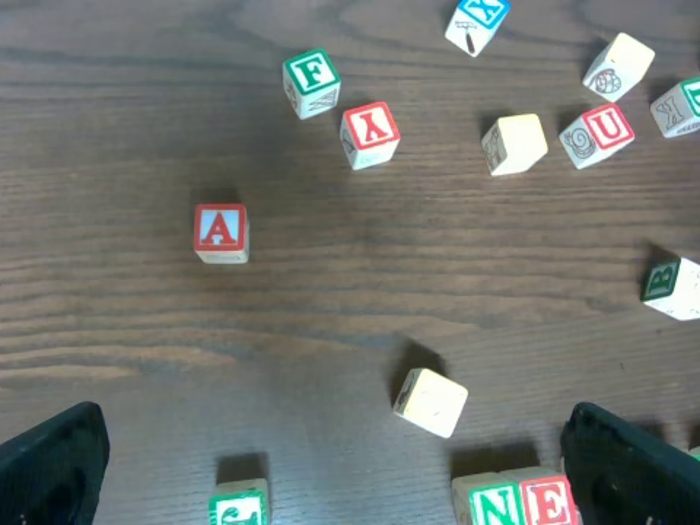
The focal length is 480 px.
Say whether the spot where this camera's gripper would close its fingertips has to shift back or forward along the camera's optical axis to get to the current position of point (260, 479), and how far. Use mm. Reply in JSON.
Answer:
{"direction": "forward", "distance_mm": 182}

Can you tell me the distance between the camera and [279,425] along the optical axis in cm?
28.9

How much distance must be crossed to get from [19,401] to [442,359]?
10.31 inches

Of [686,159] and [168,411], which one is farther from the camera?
[686,159]

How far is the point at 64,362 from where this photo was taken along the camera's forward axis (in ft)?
0.925

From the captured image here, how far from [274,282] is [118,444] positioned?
135mm

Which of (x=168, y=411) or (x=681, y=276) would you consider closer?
(x=168, y=411)

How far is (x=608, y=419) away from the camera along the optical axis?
0.084m

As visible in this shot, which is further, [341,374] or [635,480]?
[341,374]

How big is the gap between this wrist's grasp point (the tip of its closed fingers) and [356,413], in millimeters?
211

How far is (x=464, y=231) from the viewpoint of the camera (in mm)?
335

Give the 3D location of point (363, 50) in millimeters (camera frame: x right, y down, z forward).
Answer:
(10, -162, 362)

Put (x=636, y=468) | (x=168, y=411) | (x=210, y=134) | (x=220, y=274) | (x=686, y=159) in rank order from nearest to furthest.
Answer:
1. (x=636, y=468)
2. (x=168, y=411)
3. (x=220, y=274)
4. (x=210, y=134)
5. (x=686, y=159)

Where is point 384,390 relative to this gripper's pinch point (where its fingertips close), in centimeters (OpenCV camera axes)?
(2.6, 4.7, 20.7)

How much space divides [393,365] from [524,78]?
0.245 meters

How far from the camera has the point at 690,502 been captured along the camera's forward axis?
0.063 metres

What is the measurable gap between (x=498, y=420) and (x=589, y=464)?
9.37 inches

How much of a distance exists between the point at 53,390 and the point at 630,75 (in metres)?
0.446

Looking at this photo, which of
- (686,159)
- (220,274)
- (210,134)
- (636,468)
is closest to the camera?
(636,468)

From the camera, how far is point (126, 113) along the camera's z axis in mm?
327

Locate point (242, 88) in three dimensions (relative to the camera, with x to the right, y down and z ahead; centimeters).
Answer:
(-7.8, -12.7, 34.2)

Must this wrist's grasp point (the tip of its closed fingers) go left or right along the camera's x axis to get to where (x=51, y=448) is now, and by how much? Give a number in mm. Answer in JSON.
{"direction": "left", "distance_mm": 45}

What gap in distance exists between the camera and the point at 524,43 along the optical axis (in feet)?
1.252

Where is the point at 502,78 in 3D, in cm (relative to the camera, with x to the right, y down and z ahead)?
(11.8, -14.3, 37.1)

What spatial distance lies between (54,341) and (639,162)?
430 millimetres

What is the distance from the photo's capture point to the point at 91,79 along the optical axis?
0.329 metres

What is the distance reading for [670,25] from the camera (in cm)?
40.3
